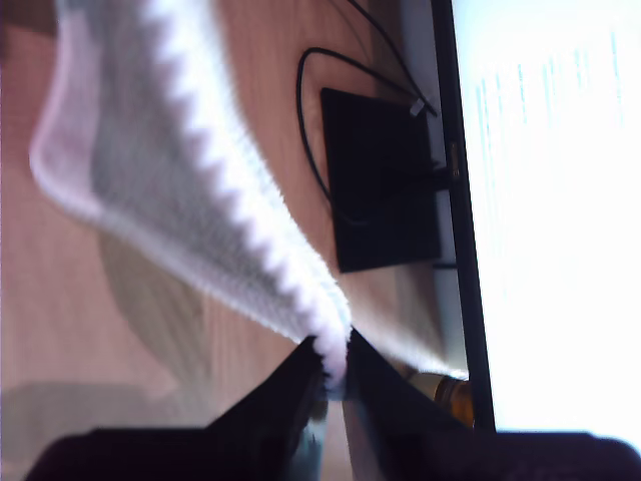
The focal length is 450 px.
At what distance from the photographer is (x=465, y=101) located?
0.375 m

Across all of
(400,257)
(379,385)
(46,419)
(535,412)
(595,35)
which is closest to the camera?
(379,385)

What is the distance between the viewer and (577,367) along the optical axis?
33.1 cm

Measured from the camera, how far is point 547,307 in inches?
13.46

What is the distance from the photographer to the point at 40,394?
26.0 cm

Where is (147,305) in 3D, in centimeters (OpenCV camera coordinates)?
(-12.1, 4.2, 30.6)

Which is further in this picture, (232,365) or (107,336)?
(232,365)

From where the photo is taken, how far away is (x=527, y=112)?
1.127ft

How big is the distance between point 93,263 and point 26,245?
0.037 metres

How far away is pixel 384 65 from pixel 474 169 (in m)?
0.202

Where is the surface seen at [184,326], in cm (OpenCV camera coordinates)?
(-10.1, 5.9, 32.3)

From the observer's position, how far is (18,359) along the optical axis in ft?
0.834

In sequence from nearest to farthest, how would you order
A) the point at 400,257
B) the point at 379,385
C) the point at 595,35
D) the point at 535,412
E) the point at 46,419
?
the point at 379,385 → the point at 46,419 → the point at 595,35 → the point at 535,412 → the point at 400,257

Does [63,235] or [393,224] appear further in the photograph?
[393,224]

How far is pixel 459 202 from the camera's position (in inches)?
15.01

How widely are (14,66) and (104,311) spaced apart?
0.152m

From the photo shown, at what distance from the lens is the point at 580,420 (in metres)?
0.332

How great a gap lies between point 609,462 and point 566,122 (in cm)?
32.6

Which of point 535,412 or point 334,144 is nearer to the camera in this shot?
point 535,412

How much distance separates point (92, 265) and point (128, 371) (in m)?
0.072

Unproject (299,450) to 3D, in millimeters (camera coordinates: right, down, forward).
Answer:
(-5, 38, 83)

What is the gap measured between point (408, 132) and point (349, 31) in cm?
12.4

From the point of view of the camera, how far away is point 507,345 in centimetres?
36.5
